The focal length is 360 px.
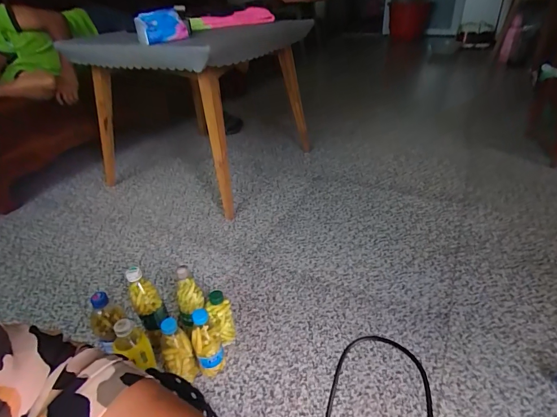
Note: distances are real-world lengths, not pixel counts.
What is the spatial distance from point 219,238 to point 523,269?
0.943 metres

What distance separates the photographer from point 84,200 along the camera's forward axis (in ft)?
5.025

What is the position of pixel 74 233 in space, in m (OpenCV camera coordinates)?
(-0.752, 0.093, 1.320)

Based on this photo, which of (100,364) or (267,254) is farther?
(267,254)

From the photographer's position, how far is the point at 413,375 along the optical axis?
78.9cm

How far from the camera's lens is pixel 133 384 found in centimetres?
26.1

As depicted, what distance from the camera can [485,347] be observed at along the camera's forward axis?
2.742 ft

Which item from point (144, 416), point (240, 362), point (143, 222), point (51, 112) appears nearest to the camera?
point (144, 416)

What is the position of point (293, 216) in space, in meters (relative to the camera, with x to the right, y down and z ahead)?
(0.055, 0.028, 1.329)

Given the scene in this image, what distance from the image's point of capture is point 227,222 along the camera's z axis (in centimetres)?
131.3

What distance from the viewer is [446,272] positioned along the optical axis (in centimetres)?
104.7

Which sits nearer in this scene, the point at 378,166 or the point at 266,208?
the point at 266,208

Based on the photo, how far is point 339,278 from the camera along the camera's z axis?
3.435ft

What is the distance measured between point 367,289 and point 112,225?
965mm

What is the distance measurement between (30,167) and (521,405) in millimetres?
1842

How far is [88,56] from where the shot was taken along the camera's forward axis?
1.259 metres

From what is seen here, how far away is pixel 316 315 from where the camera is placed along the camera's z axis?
3.077 feet

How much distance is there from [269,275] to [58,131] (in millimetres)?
1236

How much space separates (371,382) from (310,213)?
0.666 metres

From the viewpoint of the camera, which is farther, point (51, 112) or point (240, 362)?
point (51, 112)

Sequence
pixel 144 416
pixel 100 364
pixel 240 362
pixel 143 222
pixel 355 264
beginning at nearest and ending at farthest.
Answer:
pixel 144 416, pixel 100 364, pixel 240 362, pixel 355 264, pixel 143 222

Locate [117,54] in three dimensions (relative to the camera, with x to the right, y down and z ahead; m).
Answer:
(-0.520, -0.499, 1.157)

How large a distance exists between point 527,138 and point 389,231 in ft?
3.557
